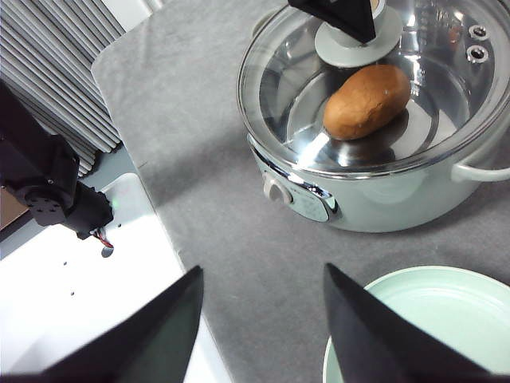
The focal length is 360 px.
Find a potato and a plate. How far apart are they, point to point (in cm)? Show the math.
Potato: at (374, 95), depth ~ 34.8 cm
Plate: at (459, 306), depth ~ 32.8 cm
Offset in the image plane ~ 20.9 cm
Depth offset = 34.8 - 32.8 = 2.0 cm
Straight-line distance = sqrt(offset in the image plane**2 + depth offset**2) = sqrt(20.9**2 + 2.0**2) = 21.0 cm
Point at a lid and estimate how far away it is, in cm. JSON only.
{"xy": [452, 48], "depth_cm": 34.7}
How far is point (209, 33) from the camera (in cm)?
63.9
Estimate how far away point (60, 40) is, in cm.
126.1
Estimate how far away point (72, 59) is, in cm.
132.5
